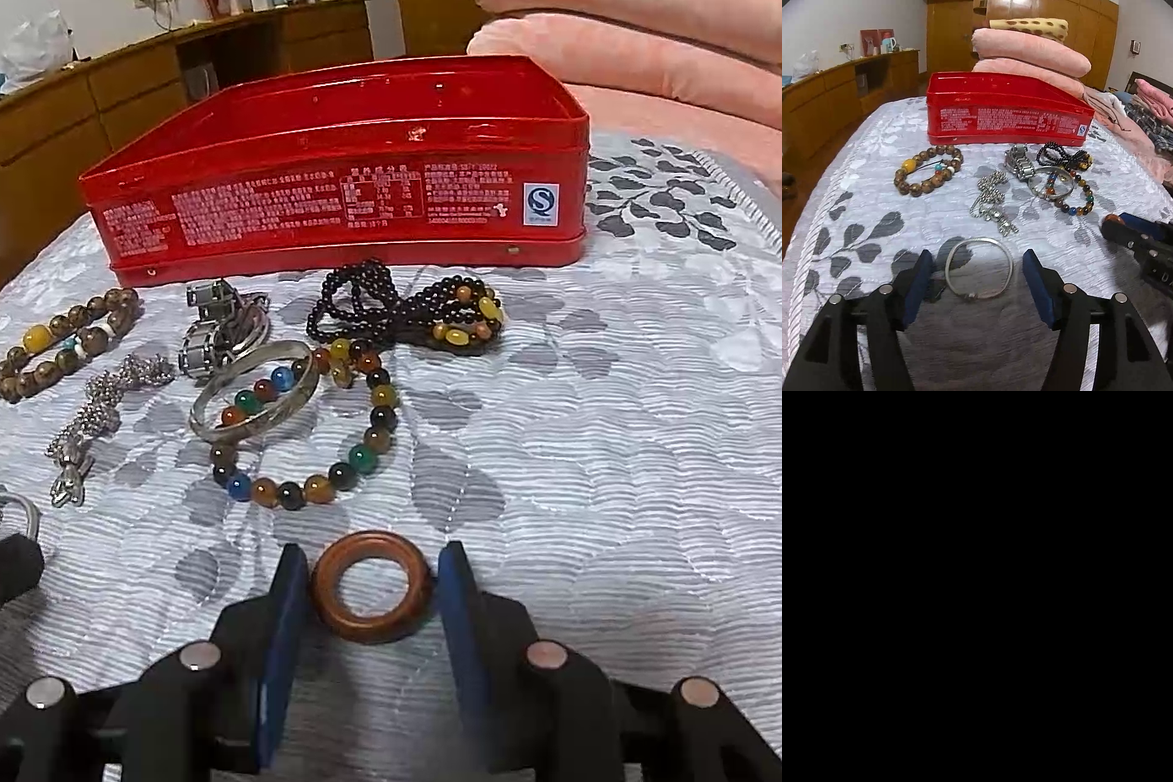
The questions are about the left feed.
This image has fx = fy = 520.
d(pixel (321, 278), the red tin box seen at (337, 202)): 4 cm
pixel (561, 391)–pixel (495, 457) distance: 4 cm
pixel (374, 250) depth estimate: 23 cm
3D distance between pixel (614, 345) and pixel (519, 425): 6 cm
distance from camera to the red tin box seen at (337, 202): 21 cm
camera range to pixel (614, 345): 18 cm
